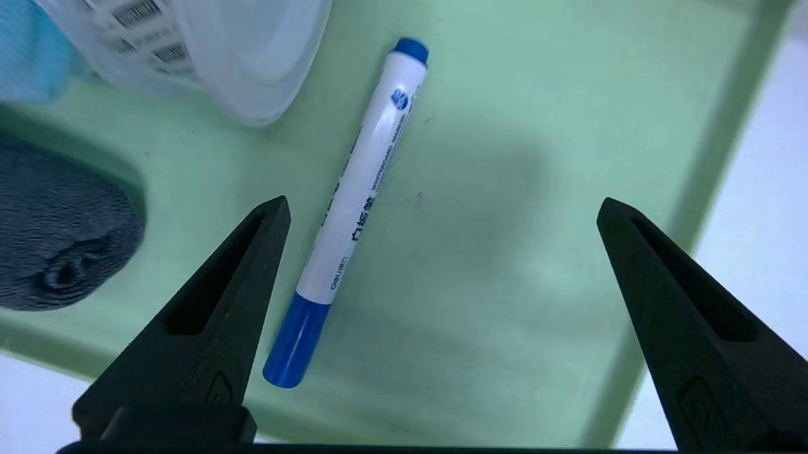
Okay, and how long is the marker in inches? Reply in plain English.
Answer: About 6 inches, I think.
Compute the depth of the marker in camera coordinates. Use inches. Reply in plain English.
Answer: That's 6 inches.
